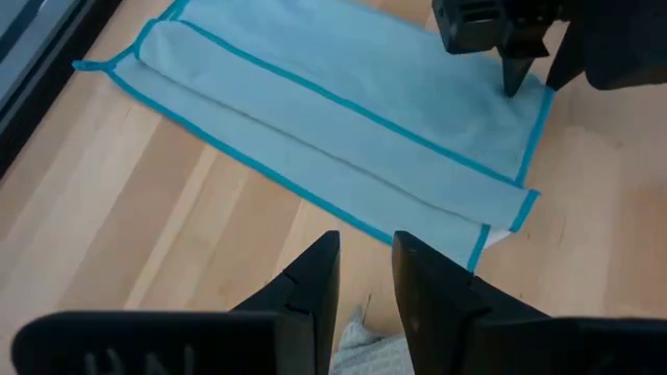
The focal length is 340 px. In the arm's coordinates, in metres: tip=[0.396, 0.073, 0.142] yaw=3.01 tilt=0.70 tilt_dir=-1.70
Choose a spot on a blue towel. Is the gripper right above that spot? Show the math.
Blue towel: pixel (327, 93)
Spot straight below the gripper: (352, 285)
Error right in the image ≈ -0.019 m
Error up in the image ≈ 0.162 m
Image right, in the arm's axes = (cos(yaw), sin(yaw)) = (cos(3.01), sin(3.01)) = (-0.991, 0.131)
Image up, in the arm's axes = (-sin(yaw), cos(yaw)) = (-0.131, -0.991)
Move = error right × image right + error up × image up = -0.019 × (-0.991, 0.131) + 0.162 × (-0.131, -0.991) = (-0.002, -0.163) m
Target = tip + move = (0.396, 0.073) + (-0.002, -0.163) = (0.394, -0.090) m
Distance to move = √((-0.002)² + (-0.163)²) = 0.163 m
Lined up (within 0.02 m)? 0.163 ≥ 0.02, so no
